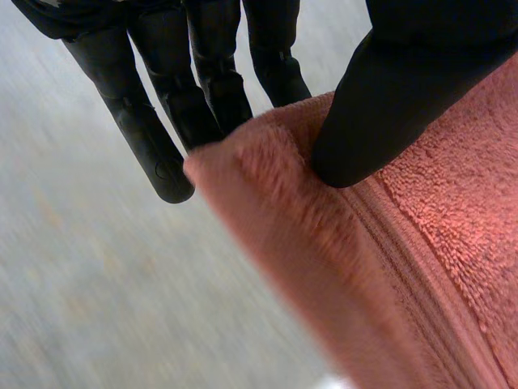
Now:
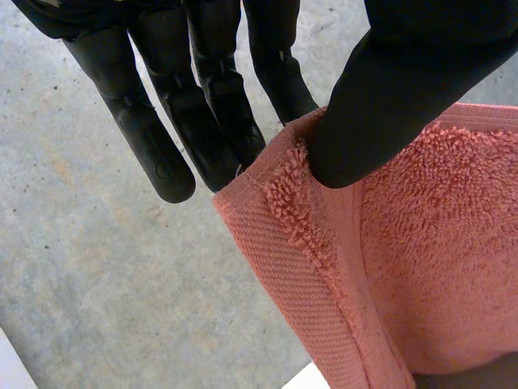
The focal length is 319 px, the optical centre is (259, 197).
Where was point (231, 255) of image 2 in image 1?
[223, 307]
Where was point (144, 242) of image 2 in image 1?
[136, 294]
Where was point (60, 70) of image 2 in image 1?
[54, 117]
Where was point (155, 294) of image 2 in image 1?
[146, 348]
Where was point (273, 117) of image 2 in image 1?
hidden
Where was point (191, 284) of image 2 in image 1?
[182, 337]
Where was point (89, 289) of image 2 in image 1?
[78, 344]
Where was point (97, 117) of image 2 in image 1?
[91, 166]
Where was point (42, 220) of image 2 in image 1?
[31, 272]
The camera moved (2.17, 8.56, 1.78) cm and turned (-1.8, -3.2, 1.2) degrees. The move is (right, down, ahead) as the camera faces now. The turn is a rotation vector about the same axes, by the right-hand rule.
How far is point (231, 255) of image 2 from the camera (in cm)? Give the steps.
Match in image 1: (223, 307)
Lens distortion: small
Corrected for the turn = (223, 307) rotated by (1.8, 3.2, -1.2) degrees = (243, 296)
Disparity in y = 296 - 255 = 41 px
Pixels from centre = 296 - 197 = 99 px
Depth = (focal length * move down - pixels from centre * move ahead) / disparity = (319 * 8.56 - 99 * 1.78) / 41 = (2730.64 - 176.22) / 41 = 2554.42 / 41 = 62.3 cm
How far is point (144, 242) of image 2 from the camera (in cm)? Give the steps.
Match in image 1: (136, 294)
Lens distortion: small
Corrected for the turn = (136, 294) rotated by (1.8, 3.2, -1.2) degrees = (159, 284)
Disparity in y = 284 - 242 = 42 px
Pixels from centre = 284 - 197 = 87 px
Depth = (focal length * move down - pixels from centre * move ahead) / disparity = (319 * 8.56 - 87 * 1.78) / 42 = (2730.64 - 154.86) / 42 = 2575.78 / 42 = 61.3 cm
